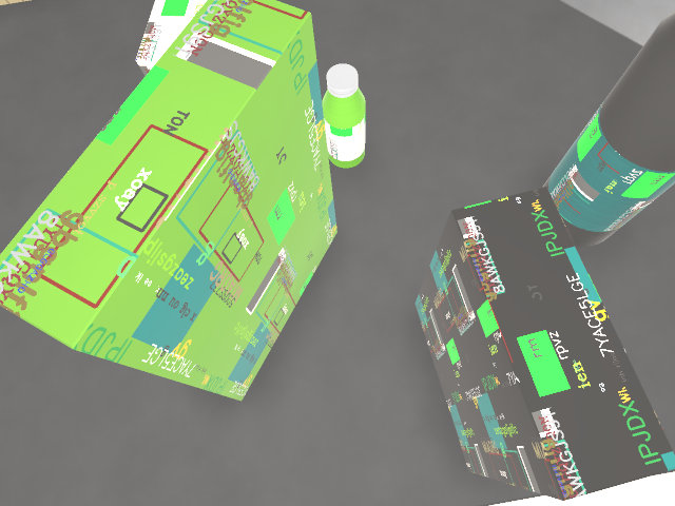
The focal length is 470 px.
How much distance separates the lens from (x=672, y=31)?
0.307 meters

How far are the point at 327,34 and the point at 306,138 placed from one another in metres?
0.378

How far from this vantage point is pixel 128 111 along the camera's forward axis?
0.238 m

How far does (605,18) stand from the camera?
0.626 m

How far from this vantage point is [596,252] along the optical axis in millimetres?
509

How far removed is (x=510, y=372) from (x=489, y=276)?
0.178ft

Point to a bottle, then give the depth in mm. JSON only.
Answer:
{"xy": [344, 116], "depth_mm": 474}

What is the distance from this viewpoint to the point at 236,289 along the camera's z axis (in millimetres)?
332

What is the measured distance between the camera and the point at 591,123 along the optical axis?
1.331 feet

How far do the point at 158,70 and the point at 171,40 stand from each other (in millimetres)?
130

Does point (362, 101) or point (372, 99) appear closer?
point (362, 101)

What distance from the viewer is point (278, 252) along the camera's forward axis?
380 mm

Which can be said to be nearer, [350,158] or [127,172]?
[127,172]

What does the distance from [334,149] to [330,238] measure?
10.2cm

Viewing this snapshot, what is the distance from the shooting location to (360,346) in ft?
1.590

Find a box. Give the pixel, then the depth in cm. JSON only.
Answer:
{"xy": [190, 208], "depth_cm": 23.1}

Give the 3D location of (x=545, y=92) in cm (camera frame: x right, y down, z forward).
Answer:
(25.8, -19.9, 58.8)

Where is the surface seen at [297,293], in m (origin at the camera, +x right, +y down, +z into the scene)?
(-0.041, 0.042, 0.490)

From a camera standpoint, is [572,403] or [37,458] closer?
[572,403]
